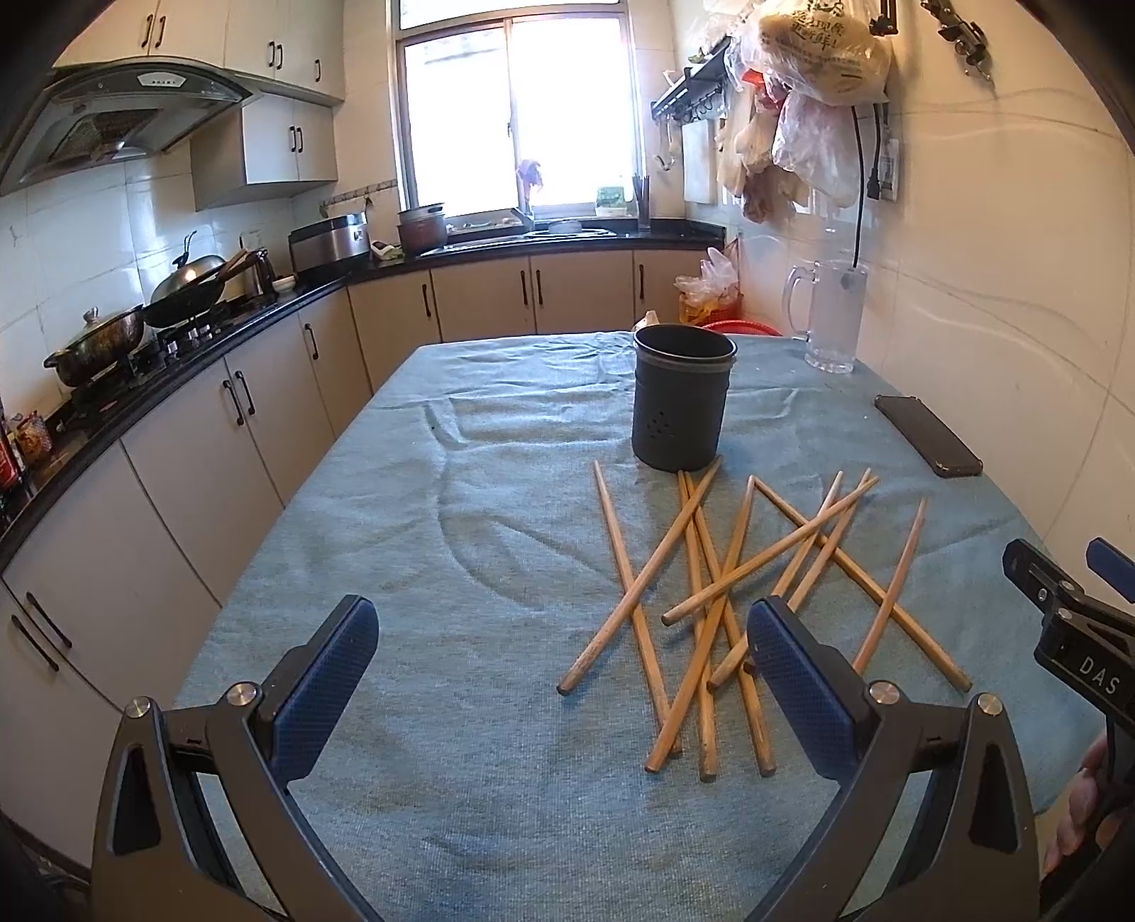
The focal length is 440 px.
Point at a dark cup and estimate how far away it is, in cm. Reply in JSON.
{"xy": [683, 363], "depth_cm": 28.7}
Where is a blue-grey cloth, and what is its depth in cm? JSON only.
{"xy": [467, 792], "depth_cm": 15.0}
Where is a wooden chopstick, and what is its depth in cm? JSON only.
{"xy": [585, 661], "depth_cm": 19.7}
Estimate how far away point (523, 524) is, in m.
0.30
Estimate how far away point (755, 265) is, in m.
1.11
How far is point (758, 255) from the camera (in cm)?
108.1
